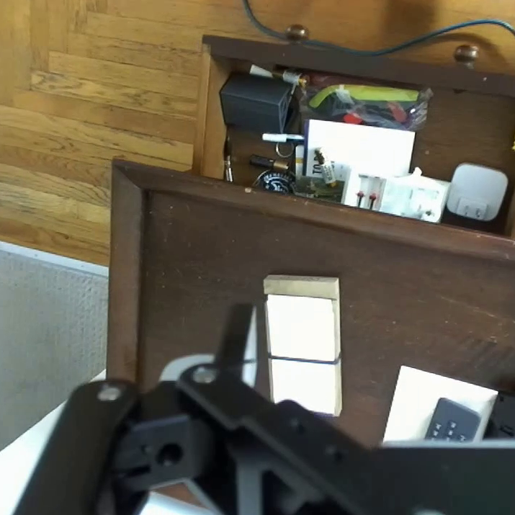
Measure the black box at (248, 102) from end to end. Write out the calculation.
Physical span ≈ 9.0 cm
Opposite edges: (220, 97), (295, 111)
Span in pixels = √((295 − 220)² + (111 − 97)²) = 76 px
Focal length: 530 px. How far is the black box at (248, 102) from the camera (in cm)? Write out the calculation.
Depth = focal length × physical span ÷ span in pixels = 530 × 9.0 ÷ 76 = 62.8 cm
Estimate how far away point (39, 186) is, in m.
1.433
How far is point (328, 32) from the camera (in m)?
1.119
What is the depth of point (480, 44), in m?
1.063
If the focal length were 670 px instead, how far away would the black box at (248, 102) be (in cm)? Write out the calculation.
Depth = focal length × physical span ÷ span in pixels = 670 × 9.0 ÷ 76 = 79.3 cm
